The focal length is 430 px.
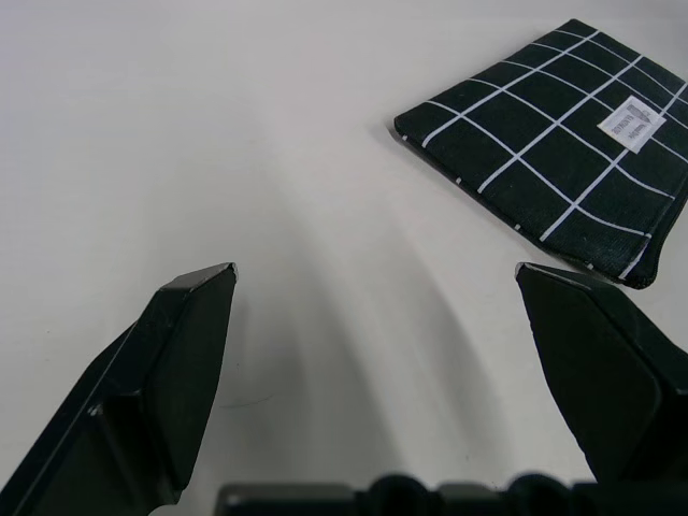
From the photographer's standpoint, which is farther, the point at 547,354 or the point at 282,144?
the point at 282,144

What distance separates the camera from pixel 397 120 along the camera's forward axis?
210 mm

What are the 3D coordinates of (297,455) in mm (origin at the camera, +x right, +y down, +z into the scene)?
(-14, 56, 120)

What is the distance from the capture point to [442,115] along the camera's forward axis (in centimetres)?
21.3

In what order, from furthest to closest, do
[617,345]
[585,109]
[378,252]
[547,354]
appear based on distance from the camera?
[585,109] > [378,252] > [547,354] > [617,345]

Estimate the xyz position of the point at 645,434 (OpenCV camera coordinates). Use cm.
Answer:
(4.4, 2.6, 6.2)

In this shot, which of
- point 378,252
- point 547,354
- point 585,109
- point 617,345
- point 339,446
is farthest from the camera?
point 585,109

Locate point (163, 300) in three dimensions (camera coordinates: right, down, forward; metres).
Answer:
(-0.032, 0.008, 0.074)

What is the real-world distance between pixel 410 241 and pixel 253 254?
63mm

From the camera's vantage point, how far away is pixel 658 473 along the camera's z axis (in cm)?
6.2

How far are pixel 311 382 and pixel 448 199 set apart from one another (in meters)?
0.106

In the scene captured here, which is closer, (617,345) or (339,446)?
(617,345)

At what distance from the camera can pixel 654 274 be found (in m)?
0.182

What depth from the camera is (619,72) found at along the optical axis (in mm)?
269

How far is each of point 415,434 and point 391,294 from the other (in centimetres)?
4.9

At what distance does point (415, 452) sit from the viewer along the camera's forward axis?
0.128 meters

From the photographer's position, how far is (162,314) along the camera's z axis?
0.071 m

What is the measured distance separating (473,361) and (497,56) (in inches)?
8.63

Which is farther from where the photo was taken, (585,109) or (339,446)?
(585,109)

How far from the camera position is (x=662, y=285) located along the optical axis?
0.187 m

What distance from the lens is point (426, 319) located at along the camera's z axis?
0.507 feet

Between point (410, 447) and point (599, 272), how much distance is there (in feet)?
0.371

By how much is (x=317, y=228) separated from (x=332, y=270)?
0.020m
